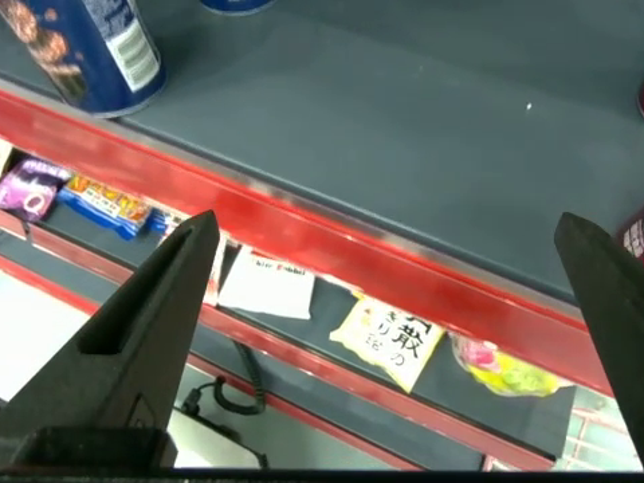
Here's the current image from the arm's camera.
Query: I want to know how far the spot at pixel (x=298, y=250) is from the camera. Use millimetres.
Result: Roughly 258 mm.
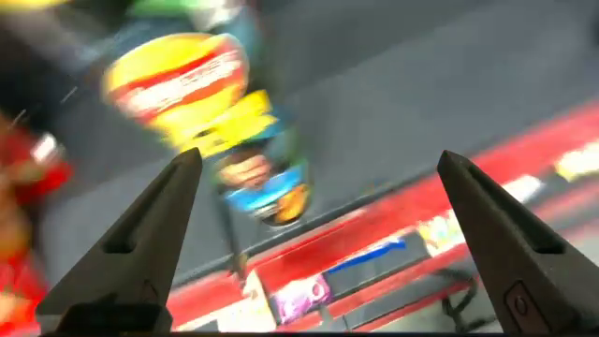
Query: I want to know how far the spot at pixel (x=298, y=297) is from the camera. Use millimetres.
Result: Roughly 600 mm.
